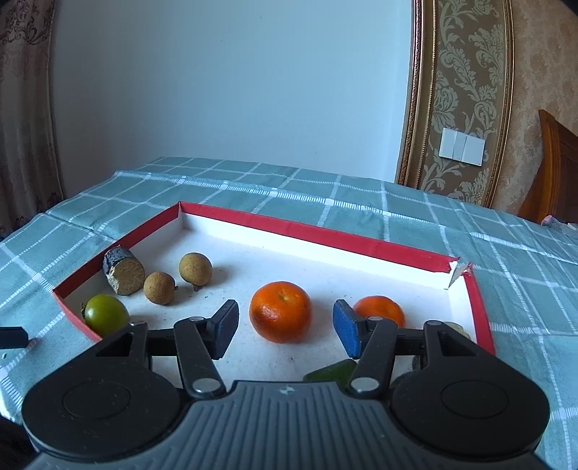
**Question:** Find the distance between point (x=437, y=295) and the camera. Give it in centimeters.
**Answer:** 22.8 centimeters

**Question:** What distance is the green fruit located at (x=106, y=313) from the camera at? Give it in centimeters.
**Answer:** 15.1 centimeters

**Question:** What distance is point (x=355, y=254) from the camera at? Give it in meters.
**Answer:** 0.256 meters

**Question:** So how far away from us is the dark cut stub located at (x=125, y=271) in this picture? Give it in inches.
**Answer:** 7.8 inches

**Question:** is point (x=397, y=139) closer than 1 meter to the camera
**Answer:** yes

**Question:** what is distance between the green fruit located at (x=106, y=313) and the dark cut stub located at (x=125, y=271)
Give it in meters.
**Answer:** 0.054 meters

